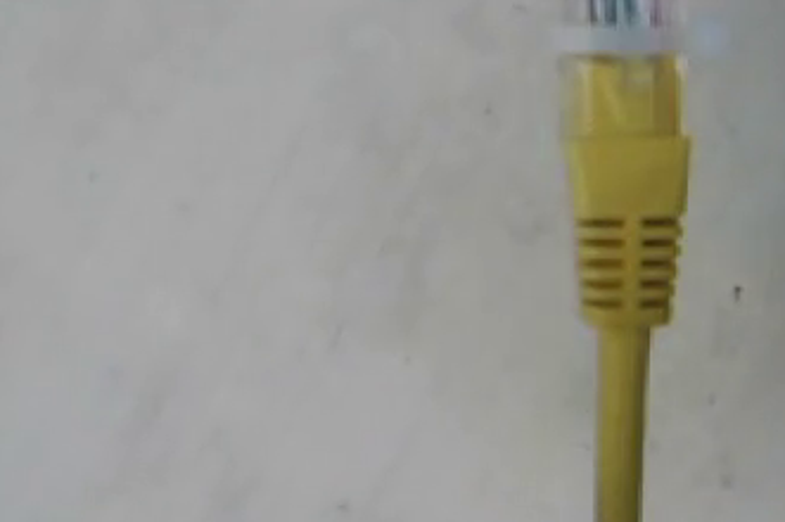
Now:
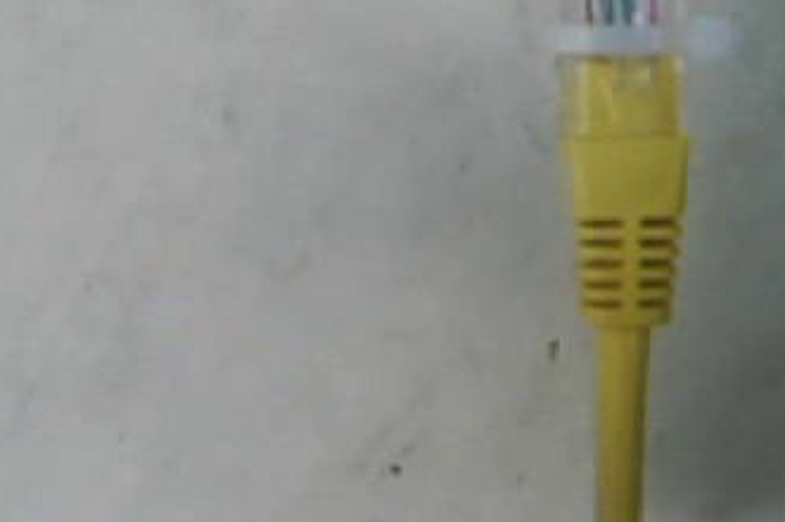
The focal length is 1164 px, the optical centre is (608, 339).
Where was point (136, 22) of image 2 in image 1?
[405, 45]
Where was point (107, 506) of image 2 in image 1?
[388, 421]
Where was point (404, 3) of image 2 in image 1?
hidden
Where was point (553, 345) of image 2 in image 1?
[732, 291]
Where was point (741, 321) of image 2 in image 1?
out of view
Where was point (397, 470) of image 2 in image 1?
hidden
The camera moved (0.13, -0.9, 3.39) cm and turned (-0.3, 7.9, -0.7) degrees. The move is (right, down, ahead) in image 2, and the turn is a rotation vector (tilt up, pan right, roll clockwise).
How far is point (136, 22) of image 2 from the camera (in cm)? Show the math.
Match in image 1: (405, 45)
Lens distortion: small
With the camera's turn undone = (405, 45) rotated by (0.3, -7.9, 0.7) degrees = (238, 25)
Shift in x = 238 - 136 = 102 px
Pixels from centre = 238 - 608 = -370 px
Depth = (focal length * move right - pixels from centre * move ahead) / shift = (1164 * 0.13 - (-370) * 3.39) / 102 = (151.32 - (-1254.3)) / 102 = 1405.62 / 102 = 13.8 cm
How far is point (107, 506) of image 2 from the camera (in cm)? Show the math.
Match in image 1: (388, 421)
Lens distortion: small
With the camera's turn undone = (388, 421) rotated by (0.3, -7.9, 0.7) degrees = (215, 414)
Shift in x = 215 - 107 = 108 px
Pixels from centre = 215 - 608 = -393 px
Depth = (focal length * move right - pixels from centre * move ahead) / shift = (1164 * 0.13 - (-393) * 3.39) / 108 = (151.32 - (-1332.27)) / 108 = 1483.59 / 108 = 13.7 cm
